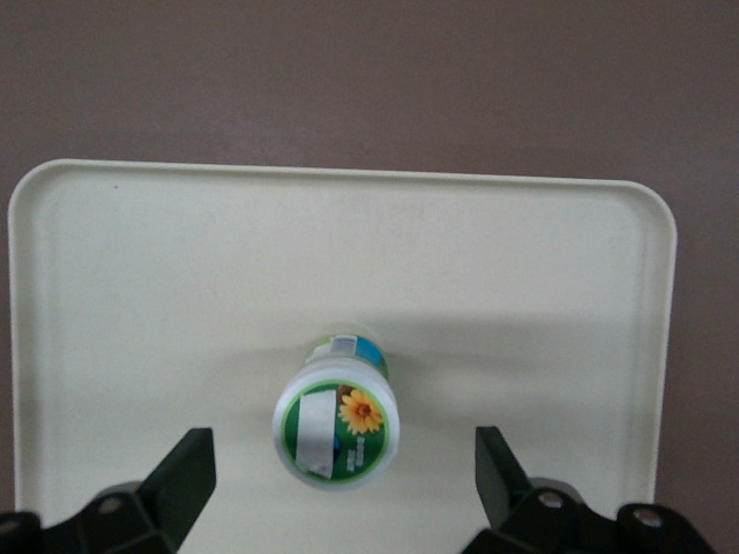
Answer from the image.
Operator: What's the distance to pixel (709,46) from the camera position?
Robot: The depth is 26.1 cm.
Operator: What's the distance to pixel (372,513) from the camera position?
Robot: The depth is 27.7 cm.
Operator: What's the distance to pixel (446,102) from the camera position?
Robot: The depth is 26.0 cm.
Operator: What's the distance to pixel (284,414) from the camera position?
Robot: The depth is 16.1 cm.
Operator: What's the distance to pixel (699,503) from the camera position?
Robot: The depth is 28.3 cm.
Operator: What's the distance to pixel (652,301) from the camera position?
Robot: The depth is 27.1 cm.
